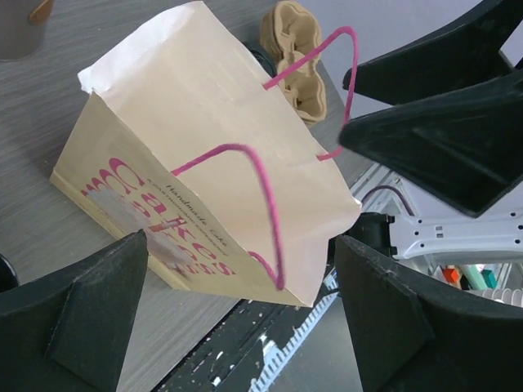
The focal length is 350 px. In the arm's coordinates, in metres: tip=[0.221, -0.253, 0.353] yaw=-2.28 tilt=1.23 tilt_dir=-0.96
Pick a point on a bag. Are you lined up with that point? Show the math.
Bag: at (181, 104)
Where the gripper would land if lowered vertically: (82, 279)
Error right in the picture ≈ 0.009 m
Error up in the picture ≈ 0.113 m
Picture right, in the arm's axes = (cos(yaw), sin(yaw)) = (cos(-2.28), sin(-2.28)) = (-0.651, -0.759)
Picture up, in the arm's axes = (-sin(yaw), cos(yaw)) = (0.759, -0.651)
Move = error right × picture right + error up × picture up = 0.009 × (-0.651, -0.759) + 0.113 × (0.759, -0.651) = (0.080, -0.080) m
Target = tip + move = (0.221, -0.253) + (0.080, -0.080) = (0.301, -0.333) m
Distance to move = √(0.080² + (-0.080)²) = 0.113 m
Lined up (within 0.02 m)? 0.113 ≥ 0.02, so no
